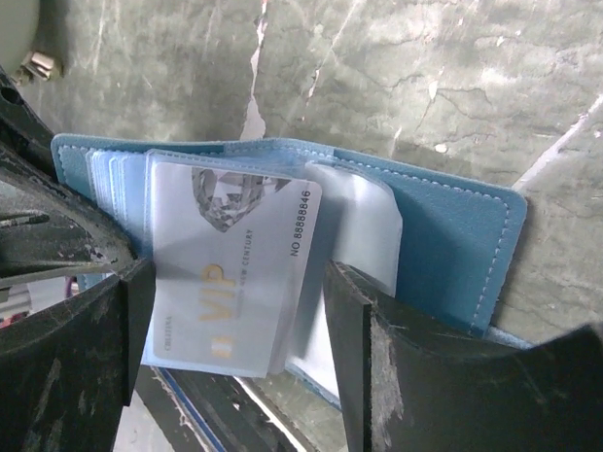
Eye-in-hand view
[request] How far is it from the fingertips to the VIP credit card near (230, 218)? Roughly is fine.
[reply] ~1 in.
